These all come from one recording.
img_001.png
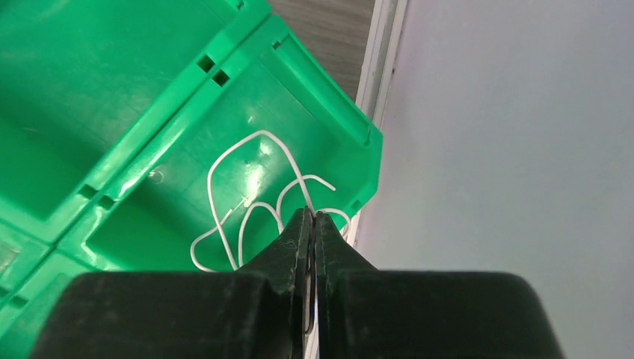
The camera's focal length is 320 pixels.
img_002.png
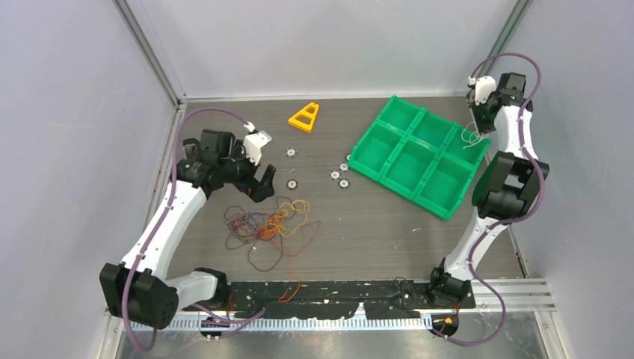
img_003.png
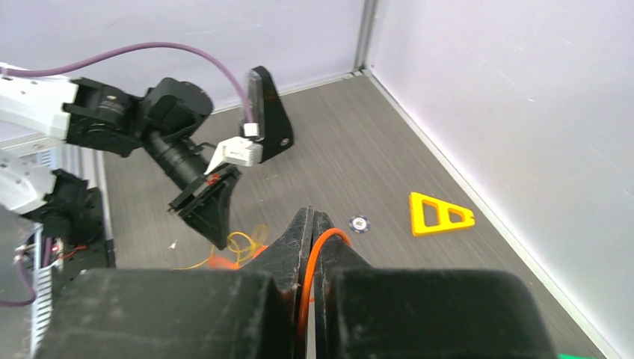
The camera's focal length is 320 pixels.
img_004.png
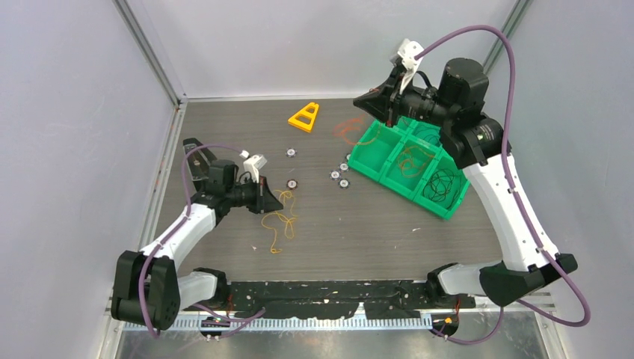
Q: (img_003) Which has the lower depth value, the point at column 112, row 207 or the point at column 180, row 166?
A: point at column 180, row 166
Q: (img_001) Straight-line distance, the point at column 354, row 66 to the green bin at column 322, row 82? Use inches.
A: 2
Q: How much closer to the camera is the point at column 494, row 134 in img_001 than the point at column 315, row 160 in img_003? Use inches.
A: 22
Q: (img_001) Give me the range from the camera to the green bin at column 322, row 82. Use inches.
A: 9
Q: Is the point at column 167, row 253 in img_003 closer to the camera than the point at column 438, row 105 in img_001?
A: No.
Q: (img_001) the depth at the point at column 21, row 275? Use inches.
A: 7
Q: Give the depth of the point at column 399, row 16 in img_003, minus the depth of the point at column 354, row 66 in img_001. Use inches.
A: 20
